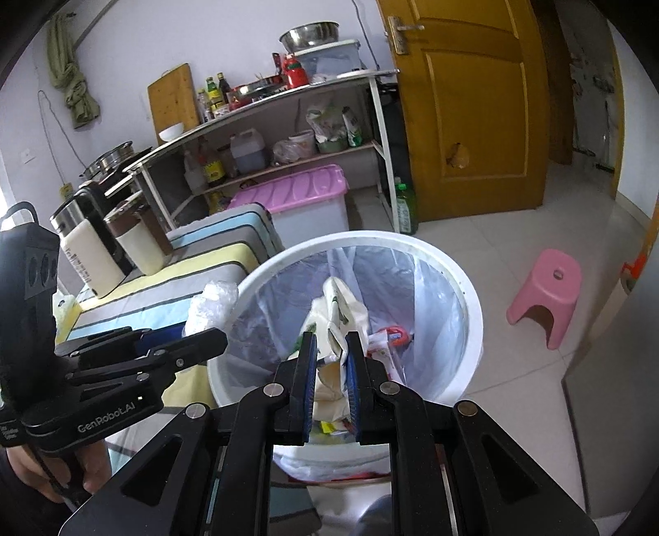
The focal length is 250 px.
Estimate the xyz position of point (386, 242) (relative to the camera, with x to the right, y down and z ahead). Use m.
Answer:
(0.067, -0.039, 0.277)

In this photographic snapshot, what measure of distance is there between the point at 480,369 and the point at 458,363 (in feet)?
1.952

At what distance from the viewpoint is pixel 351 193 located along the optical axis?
4.698 ft

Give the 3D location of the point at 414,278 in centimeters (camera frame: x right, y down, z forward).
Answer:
(9.7, 0.1, 27.2)

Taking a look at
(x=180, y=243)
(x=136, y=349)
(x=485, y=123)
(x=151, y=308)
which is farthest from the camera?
(x=485, y=123)

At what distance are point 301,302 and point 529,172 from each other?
1367 mm

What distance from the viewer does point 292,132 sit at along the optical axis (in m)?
1.172

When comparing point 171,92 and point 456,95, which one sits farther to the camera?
point 171,92

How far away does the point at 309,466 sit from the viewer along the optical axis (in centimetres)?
12.3

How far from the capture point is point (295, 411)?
7.0 centimetres

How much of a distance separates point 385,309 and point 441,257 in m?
0.132

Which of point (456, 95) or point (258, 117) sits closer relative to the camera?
point (456, 95)

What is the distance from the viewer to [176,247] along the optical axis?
425mm

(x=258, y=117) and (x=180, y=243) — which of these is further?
(x=258, y=117)

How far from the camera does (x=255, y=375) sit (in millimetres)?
246

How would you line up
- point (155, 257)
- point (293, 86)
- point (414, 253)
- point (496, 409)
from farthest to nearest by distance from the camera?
point (293, 86) > point (496, 409) > point (155, 257) > point (414, 253)

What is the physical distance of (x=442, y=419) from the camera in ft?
0.213

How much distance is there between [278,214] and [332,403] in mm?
875

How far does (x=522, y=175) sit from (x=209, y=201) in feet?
5.678

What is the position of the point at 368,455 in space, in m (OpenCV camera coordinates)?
(0.024, 0.103, 0.119)

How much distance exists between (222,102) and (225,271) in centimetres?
117.5

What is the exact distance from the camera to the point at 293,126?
1.158 metres

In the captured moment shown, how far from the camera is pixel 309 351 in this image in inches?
4.02
